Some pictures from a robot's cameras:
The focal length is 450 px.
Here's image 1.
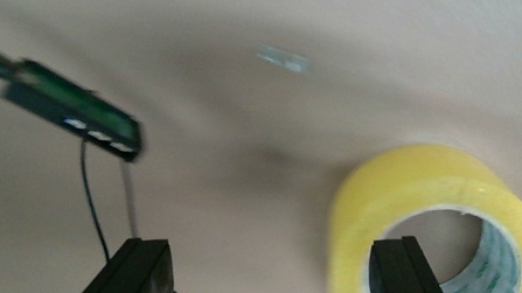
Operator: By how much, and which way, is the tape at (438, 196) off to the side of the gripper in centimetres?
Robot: right 7.3
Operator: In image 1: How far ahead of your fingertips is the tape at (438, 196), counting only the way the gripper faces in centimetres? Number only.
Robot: 4.1
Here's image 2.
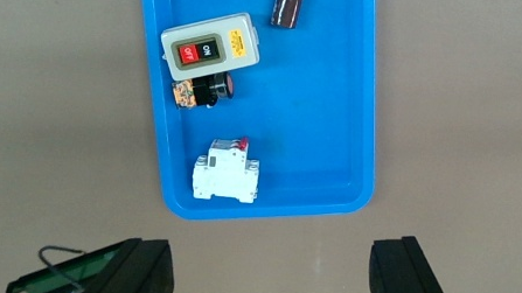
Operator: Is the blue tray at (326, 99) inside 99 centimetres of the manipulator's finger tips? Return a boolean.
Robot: true
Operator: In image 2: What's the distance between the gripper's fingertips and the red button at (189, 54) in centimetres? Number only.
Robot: 36.3
